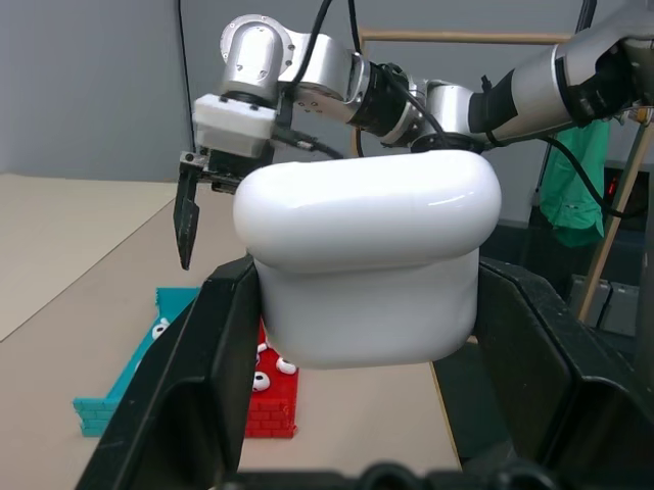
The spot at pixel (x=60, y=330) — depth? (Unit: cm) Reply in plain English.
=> Maybe 34 cm.
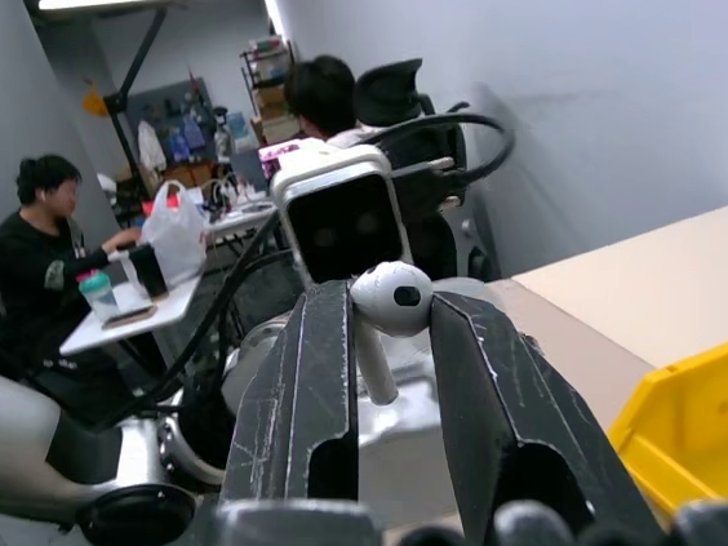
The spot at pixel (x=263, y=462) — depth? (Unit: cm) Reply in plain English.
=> Maybe 6 cm.
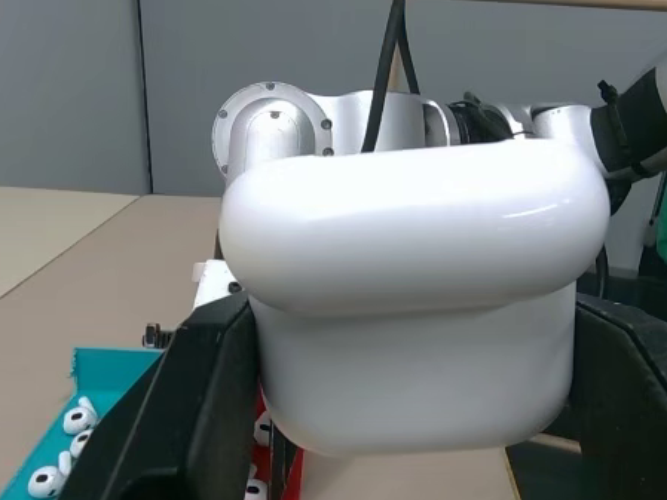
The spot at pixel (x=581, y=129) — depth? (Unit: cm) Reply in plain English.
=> Maybe 34 cm.
